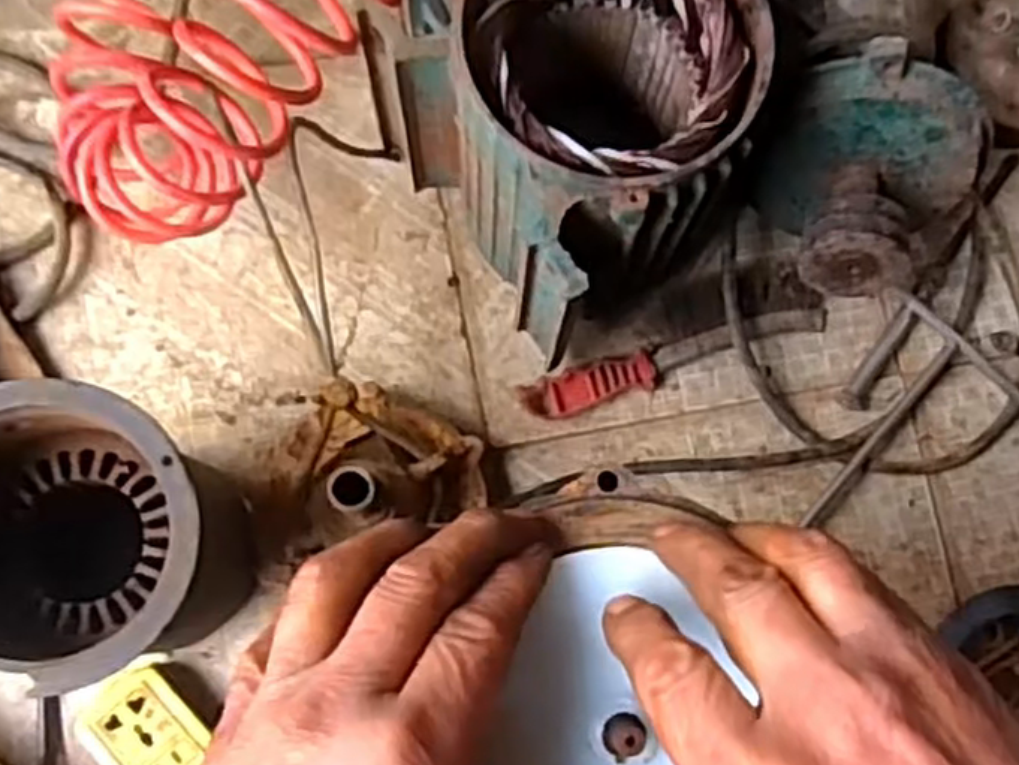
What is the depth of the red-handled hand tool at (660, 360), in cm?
70.5
